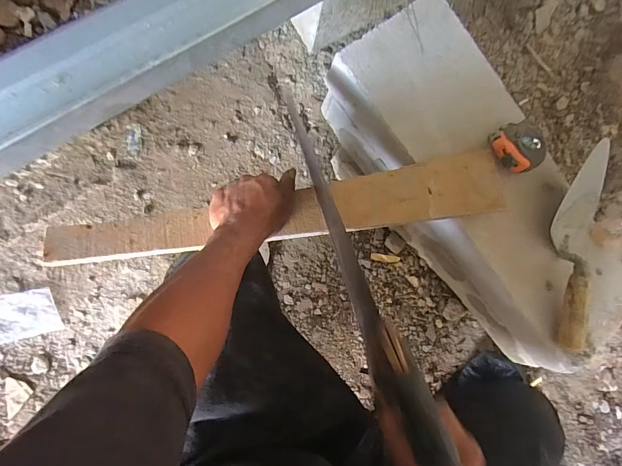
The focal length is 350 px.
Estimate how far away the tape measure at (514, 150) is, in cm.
51.5
